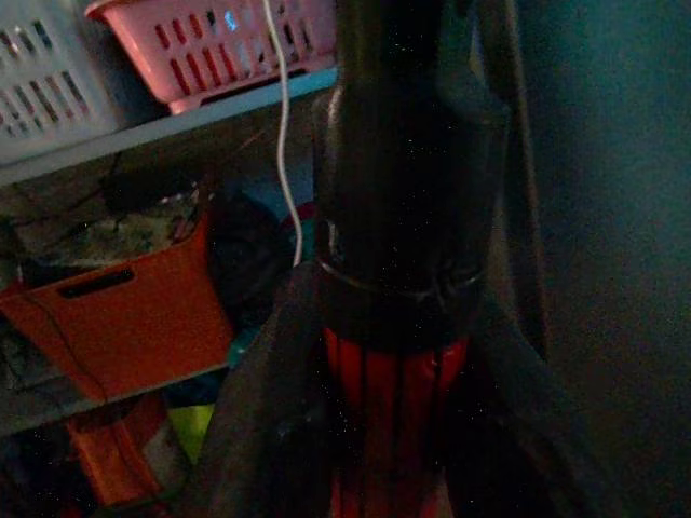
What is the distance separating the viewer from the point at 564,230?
1.260ft

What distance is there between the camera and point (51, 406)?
680mm

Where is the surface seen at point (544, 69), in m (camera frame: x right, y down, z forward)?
(0.149, -0.142, 0.330)

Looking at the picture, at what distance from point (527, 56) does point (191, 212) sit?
538 millimetres

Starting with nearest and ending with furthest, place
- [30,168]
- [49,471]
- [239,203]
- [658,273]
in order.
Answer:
1. [658,273]
2. [30,168]
3. [239,203]
4. [49,471]

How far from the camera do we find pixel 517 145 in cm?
36.0

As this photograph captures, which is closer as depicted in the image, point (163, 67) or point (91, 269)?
point (163, 67)

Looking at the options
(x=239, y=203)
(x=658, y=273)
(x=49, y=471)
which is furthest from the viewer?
(x=49, y=471)

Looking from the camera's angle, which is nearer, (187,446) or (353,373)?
(353,373)

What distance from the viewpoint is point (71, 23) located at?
47.7 centimetres

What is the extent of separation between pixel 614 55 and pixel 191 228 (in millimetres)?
567

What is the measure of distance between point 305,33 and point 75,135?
29.5 centimetres

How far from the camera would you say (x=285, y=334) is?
0.064 metres

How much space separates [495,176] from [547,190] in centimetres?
34.9

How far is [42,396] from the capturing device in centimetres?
70.5

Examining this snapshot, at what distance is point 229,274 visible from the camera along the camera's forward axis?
0.607 metres

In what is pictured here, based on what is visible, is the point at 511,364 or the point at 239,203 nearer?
the point at 511,364

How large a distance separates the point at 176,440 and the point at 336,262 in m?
0.819

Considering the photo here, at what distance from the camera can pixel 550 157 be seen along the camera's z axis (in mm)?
357

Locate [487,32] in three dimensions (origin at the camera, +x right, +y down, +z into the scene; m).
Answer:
(0.111, -0.178, 0.346)

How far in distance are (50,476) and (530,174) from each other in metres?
0.971

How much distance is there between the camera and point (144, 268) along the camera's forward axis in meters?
0.553

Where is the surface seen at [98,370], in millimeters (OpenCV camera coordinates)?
(-349, 159, 615)
